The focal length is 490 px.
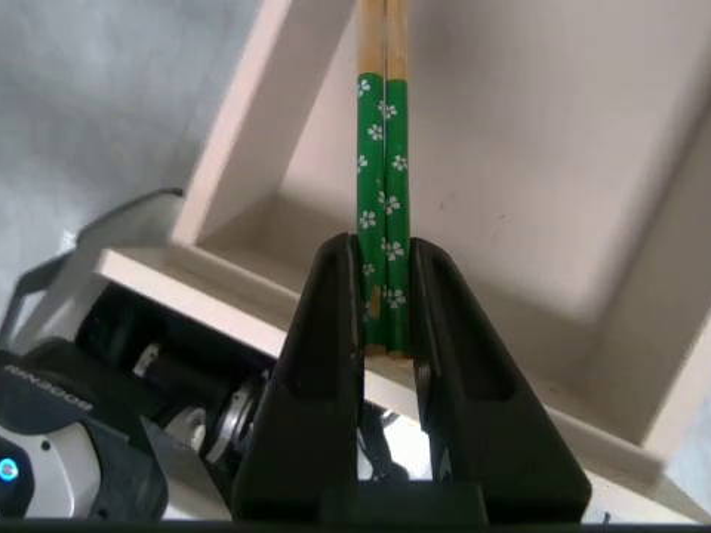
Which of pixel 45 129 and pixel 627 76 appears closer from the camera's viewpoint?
pixel 627 76

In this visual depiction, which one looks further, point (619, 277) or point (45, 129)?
point (45, 129)

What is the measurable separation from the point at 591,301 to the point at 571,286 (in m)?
0.02

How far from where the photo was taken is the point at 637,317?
36.2 cm

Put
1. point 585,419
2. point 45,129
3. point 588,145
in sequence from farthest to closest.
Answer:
1. point 45,129
2. point 588,145
3. point 585,419

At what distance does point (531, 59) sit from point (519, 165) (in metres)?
0.09

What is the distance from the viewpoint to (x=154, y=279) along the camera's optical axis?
27.5 centimetres

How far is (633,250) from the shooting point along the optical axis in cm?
40.1

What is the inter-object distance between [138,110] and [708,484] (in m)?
1.16

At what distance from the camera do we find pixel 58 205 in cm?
89.9

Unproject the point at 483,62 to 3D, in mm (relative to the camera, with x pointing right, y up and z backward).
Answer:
(108, 173, -409)

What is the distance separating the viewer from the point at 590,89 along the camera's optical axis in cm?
39.7

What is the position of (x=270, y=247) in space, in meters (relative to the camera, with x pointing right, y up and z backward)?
(-0.082, 0.018, -0.460)

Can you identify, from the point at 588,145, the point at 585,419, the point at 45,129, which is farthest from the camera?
the point at 45,129

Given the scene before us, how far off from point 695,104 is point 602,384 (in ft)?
0.77

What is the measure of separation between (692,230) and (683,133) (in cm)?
9.8

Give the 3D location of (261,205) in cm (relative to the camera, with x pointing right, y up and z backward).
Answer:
(-8.3, 5.4, -42.2)

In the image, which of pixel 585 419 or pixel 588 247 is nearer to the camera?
pixel 585 419

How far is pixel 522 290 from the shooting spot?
425 millimetres

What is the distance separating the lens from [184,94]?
83.0 cm

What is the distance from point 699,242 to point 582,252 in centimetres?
9.4

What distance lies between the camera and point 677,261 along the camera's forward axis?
13.39 inches

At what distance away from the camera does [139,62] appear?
0.84 meters
